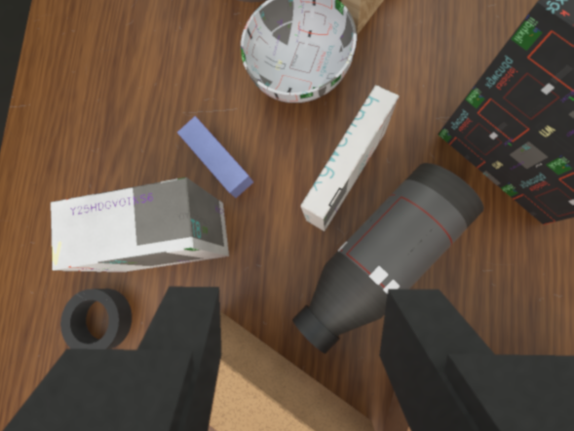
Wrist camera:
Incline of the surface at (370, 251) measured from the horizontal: 23°
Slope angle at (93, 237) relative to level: 0°
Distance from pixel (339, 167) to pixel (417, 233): 6.0 cm
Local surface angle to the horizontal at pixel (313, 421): 90°
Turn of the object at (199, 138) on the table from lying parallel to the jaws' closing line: 49°
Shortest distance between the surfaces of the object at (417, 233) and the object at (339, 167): 1.7 cm
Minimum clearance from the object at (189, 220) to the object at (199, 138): 1.0 cm
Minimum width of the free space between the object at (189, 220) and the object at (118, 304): 1.5 cm
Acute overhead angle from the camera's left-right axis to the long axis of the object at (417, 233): 46°
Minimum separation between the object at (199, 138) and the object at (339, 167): 5.1 cm
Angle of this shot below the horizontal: 79°
